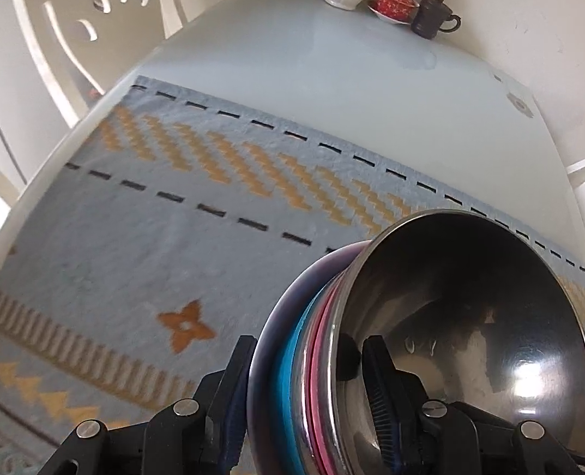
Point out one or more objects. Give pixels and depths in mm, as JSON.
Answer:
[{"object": "steel bowl", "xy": [477, 331], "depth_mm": 129}, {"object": "patterned blue mat", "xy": [204, 233], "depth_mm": 265}, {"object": "table", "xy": [341, 59], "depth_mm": 465}]

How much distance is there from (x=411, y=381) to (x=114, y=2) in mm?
622

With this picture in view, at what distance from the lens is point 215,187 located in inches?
11.44

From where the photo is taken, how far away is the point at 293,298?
11.0 cm

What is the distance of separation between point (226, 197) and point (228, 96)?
0.147 metres

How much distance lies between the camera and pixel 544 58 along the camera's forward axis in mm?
605

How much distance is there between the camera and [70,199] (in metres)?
0.251

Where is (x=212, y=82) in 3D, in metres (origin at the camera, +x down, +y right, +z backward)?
(-0.187, -0.098, -0.367)

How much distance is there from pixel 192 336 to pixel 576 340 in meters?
0.226

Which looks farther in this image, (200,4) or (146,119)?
(200,4)

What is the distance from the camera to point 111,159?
281mm

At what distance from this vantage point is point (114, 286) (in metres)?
0.225

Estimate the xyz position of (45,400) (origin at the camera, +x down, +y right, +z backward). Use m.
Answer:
(0.110, -0.178, -0.169)

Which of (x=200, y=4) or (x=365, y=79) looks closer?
(x=365, y=79)

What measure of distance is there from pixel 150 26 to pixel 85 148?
0.377m

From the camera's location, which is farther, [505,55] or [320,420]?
[505,55]

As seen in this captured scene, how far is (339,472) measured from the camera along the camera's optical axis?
0.220ft

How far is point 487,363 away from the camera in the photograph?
0.124 metres
